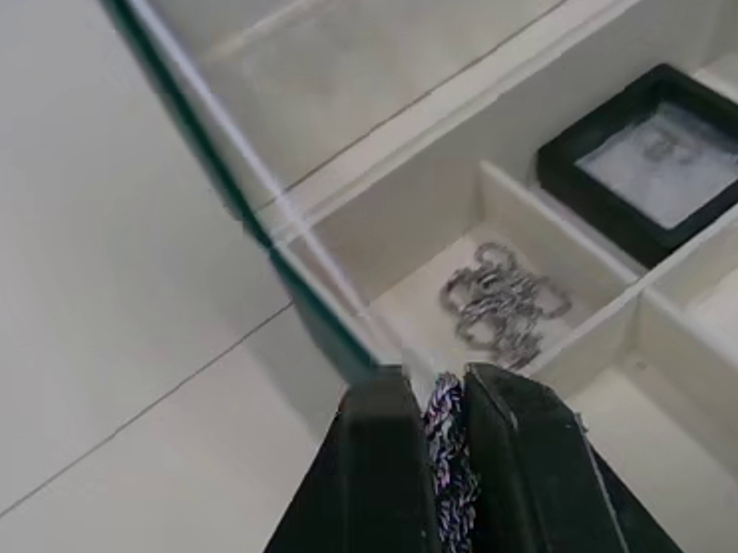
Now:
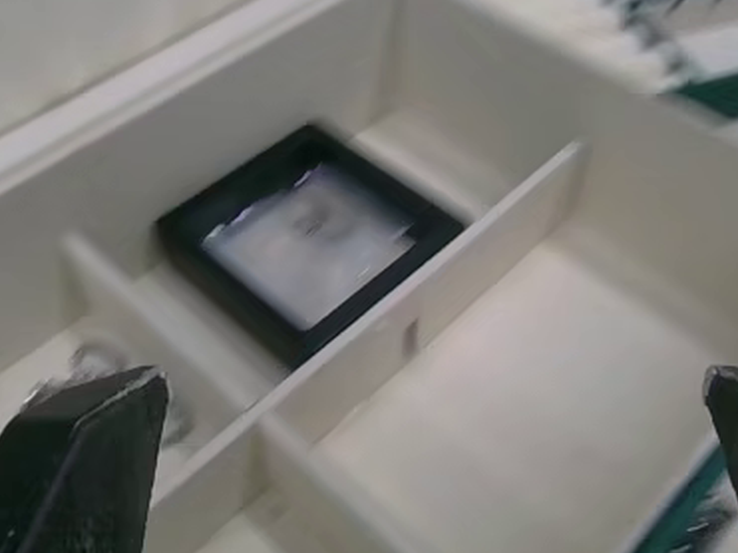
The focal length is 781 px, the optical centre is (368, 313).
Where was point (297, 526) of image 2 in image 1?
[659, 377]
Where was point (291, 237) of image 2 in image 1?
[646, 159]
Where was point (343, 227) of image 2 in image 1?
[690, 151]
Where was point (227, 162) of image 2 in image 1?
[594, 101]
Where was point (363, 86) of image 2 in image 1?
[705, 31]
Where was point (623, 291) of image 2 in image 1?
out of view
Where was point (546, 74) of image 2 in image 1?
out of view
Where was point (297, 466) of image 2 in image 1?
[671, 324]
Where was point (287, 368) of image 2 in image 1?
[646, 262]
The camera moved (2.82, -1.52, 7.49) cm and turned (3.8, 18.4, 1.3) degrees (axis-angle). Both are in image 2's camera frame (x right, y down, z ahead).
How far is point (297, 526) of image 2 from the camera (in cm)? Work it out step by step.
In image 1: (659, 377)
Lens distortion: small
Corrected for the turn = (659, 377) rotated by (-3.8, -18.4, -1.3) degrees = (399, 421)
Parallax in y = 421 - 526 = -105 px
Pixels from centre = 421 - 313 = 108 px
Depth = (focal length × move down - pixels from centre × move ahead) / parallax = (781 × (-1.52) - 108 × 7.49) / (-105) = (-1187.12 - 808.92) / (-105) = -1996.04 / (-105) = 19.0 cm
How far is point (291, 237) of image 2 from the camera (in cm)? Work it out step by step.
In image 1: (646, 159)
Lens distortion: small
Corrected for the turn = (646, 159) rotated by (-3.8, -18.4, -1.3) degrees = (380, 217)
Parallax in x = 380 - 291 = 89 px
Pixels from centre = 380 - 368 = 12 px
Depth = (focal length × move right - pixels from centre × move ahead) / parallax = (781 × 2.82 - 12 × 7.49) / 89 = (2202.42 - 89.88) / 89 = 2112.54 / 89 = 23.7 cm
